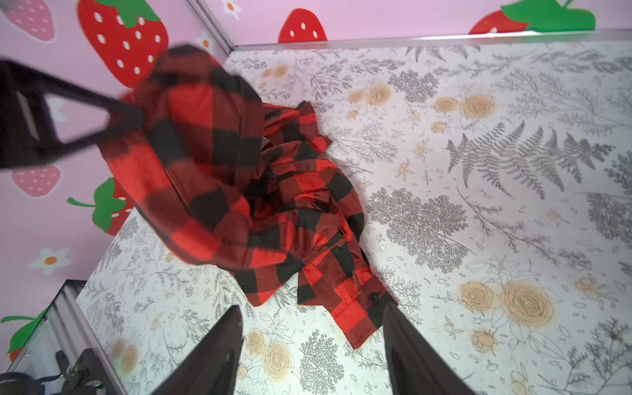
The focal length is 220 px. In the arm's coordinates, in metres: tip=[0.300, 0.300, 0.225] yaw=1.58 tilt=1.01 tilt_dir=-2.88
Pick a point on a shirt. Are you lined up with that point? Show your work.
Shirt: at (214, 217)
Spot straight below the gripper: (374, 319)
Gap right in the image ≈ -0.130 m
Gap up in the image ≈ 0.087 m
Image right, in the arm's axes = (cos(yaw), sin(yaw)) = (cos(1.58), sin(1.58)) = (-0.009, 1.000)
Image up, in the arm's axes = (-sin(yaw), cos(yaw)) = (-1.000, -0.009)
Move = gap right * image right + gap up * image up = -0.130 * (-0.009, 1.000) + 0.087 * (-1.000, -0.009) = (-0.086, -0.131) m
Goal = tip + move = (0.300, 0.300) + (-0.086, -0.131) = (0.214, 0.169) m
Length of the move = sqrt((-0.086)^2 + (-0.131)^2) = 0.157 m
Lined up (within 0.02 m)? 0.157 >= 0.02, so no
